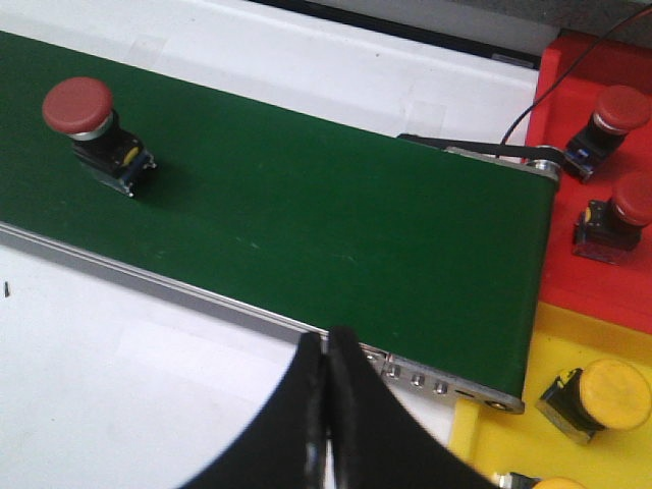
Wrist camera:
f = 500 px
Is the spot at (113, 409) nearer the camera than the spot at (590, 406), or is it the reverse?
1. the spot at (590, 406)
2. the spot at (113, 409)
1
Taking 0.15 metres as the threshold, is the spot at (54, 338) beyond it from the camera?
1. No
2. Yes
2
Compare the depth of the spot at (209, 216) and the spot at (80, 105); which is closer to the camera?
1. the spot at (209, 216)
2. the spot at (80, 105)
2
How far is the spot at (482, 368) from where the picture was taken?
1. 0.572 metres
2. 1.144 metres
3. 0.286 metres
3
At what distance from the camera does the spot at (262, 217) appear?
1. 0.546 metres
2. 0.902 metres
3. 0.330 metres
3
